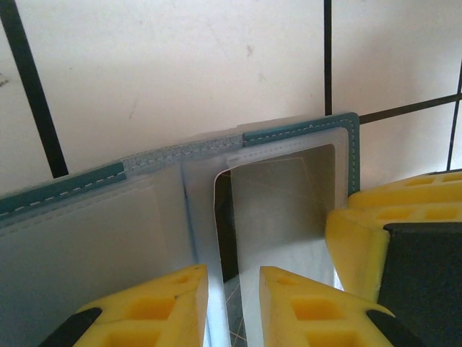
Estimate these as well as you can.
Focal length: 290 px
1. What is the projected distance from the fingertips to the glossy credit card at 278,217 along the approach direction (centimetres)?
I'd say 2.5cm.
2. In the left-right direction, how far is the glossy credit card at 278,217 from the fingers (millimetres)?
18mm right.
